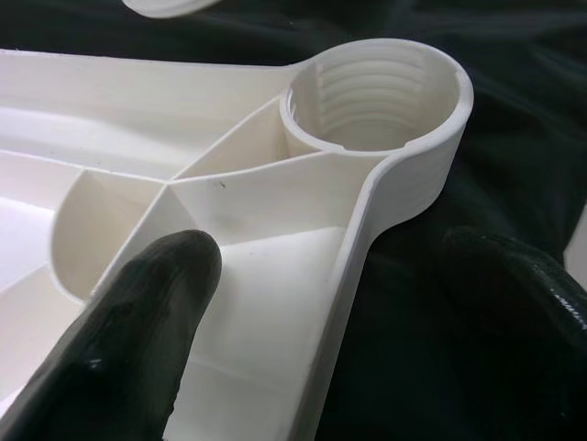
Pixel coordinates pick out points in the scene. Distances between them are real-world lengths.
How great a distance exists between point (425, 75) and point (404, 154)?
0.173 ft

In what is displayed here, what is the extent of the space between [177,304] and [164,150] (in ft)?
0.43

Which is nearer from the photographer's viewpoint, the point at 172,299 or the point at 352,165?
the point at 172,299

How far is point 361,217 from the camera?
95mm

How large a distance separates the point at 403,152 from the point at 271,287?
58 mm

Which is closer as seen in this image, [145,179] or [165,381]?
[165,381]

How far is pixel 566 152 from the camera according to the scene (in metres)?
0.14

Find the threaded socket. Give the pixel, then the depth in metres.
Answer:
(372,93), 0.142 metres

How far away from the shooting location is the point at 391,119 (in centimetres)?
14.7

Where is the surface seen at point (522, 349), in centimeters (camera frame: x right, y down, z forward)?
(4.0, 2.3, 6.6)

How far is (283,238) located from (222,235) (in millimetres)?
22

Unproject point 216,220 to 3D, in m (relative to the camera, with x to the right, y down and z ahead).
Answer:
(-0.027, 0.001, 0.127)

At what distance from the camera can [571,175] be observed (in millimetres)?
136

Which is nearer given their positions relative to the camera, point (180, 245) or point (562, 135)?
point (180, 245)

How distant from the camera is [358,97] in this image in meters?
0.14

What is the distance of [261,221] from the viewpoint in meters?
0.13

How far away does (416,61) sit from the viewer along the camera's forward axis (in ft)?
0.42

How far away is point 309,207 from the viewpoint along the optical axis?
120 mm
